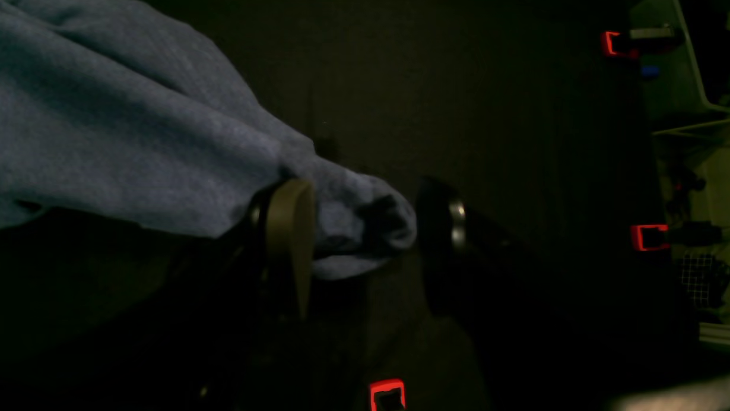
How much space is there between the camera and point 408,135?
0.915ft

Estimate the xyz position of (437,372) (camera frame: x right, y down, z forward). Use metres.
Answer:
(0.060, 0.138, 0.269)

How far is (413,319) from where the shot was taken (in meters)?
0.27

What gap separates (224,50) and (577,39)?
1.207ft

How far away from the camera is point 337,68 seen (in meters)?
0.26

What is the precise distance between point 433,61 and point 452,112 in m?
0.05

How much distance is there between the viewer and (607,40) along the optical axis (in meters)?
0.36

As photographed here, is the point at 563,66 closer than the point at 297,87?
No

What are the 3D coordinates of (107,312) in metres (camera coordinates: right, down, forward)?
(-0.156, 0.065, 0.193)

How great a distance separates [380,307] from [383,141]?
0.440 ft

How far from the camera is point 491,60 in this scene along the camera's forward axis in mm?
318

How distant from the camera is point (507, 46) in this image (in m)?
0.33

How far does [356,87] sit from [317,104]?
0.04 meters

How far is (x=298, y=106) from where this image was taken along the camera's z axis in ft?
0.81

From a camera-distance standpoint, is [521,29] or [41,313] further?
[521,29]

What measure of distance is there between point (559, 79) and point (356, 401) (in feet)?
1.21

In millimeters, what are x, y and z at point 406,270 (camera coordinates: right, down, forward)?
(34, 53, 267)

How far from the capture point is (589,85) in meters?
0.36

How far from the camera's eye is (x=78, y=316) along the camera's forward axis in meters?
0.19

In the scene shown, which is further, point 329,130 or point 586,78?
point 586,78

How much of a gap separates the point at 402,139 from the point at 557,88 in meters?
0.20
